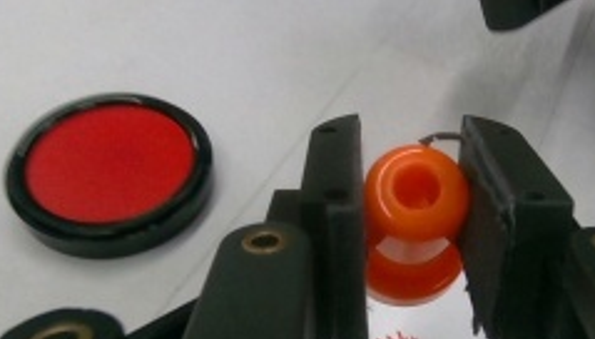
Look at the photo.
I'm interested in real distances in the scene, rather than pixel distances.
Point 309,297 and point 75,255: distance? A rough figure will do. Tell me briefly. Just about 14 cm.
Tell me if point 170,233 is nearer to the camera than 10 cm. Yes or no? no
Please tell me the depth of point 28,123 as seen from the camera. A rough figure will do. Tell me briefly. It's about 23 cm away.
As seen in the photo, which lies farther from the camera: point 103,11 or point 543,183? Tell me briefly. Point 103,11 is the more distant one.
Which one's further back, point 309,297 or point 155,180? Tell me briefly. That would be point 155,180.
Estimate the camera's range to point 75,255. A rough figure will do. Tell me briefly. Somewhere near 19 cm.
